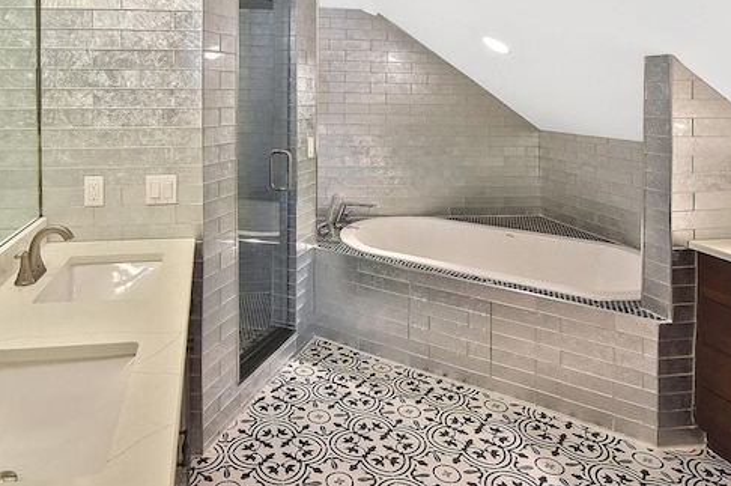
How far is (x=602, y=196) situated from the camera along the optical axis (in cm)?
418

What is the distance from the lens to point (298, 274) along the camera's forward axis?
12.7 feet

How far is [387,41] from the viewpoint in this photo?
477cm

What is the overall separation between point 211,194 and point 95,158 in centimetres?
46

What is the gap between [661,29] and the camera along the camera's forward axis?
2432mm

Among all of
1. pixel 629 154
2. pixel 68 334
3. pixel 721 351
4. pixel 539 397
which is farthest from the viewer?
pixel 629 154

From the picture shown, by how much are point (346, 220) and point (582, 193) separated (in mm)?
1571

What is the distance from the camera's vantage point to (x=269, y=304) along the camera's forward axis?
3783mm

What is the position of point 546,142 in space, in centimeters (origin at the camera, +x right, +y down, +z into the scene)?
(129, -72, 490)

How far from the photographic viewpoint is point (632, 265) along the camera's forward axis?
3669 mm

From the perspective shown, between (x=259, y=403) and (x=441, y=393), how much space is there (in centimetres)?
86

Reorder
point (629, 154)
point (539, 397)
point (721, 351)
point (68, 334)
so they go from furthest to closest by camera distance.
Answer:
1. point (629, 154)
2. point (539, 397)
3. point (721, 351)
4. point (68, 334)

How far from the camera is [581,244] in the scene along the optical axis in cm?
401

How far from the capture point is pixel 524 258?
4350mm

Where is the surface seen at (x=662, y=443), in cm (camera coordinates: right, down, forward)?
(120, 81, 281)

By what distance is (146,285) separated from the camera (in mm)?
2113

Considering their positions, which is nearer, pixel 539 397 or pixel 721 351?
pixel 721 351

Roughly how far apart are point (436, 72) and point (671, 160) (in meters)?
2.43

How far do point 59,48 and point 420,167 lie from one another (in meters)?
2.78

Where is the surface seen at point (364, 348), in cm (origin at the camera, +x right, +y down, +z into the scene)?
(0, 59, 391)

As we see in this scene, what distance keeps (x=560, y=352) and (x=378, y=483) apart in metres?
1.04

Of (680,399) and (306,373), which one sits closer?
(680,399)

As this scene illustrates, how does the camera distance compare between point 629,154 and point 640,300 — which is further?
point 629,154
